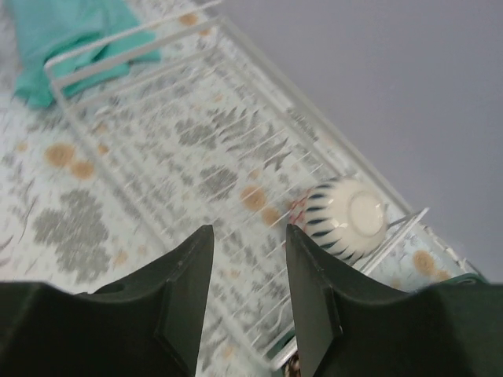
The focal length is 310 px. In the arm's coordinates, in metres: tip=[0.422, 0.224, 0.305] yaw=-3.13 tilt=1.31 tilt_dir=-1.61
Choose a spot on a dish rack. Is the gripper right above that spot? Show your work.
Dish rack: pixel (201, 133)
Going straight down, the gripper lands at: (206, 296)
Error right in the image ≈ -0.026 m
Error up in the image ≈ 0.251 m
Image right, in the arm's axes = (cos(yaw), sin(yaw)) = (cos(-3.13), sin(-3.13)) = (-1.000, -0.012)
Image up, in the arm's axes = (-sin(yaw), cos(yaw)) = (0.012, -1.000)
Move = error right * image right + error up * image up = -0.026 * (-1.000, -0.012) + 0.251 * (0.012, -1.000) = (0.029, -0.251) m
New position = tip + move = (0.422, 0.224) + (0.029, -0.251) = (0.451, -0.027) m
Distance to move = sqrt(0.029^2 + (-0.251)^2) = 0.253 m
Lined up (within 0.02 m)? 0.253 >= 0.02, so no
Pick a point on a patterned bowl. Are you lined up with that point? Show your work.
Patterned bowl: pixel (339, 212)
Going straight down, the gripper lands at: (206, 296)
Error right in the image ≈ 0.140 m
Error up in the image ≈ 0.084 m
Image right, in the arm's axes = (cos(yaw), sin(yaw)) = (cos(-3.13), sin(-3.13)) = (-1.000, -0.012)
Image up, in the arm's axes = (-sin(yaw), cos(yaw)) = (0.012, -1.000)
Move = error right * image right + error up * image up = 0.140 * (-1.000, -0.012) + 0.084 * (0.012, -1.000) = (-0.139, -0.086) m
New position = tip + move = (0.422, 0.224) + (-0.139, -0.086) = (0.283, 0.138) m
Distance to move = sqrt((-0.139)^2 + (-0.086)^2) = 0.163 m
Lined up (within 0.02 m)? 0.163 >= 0.02, so no
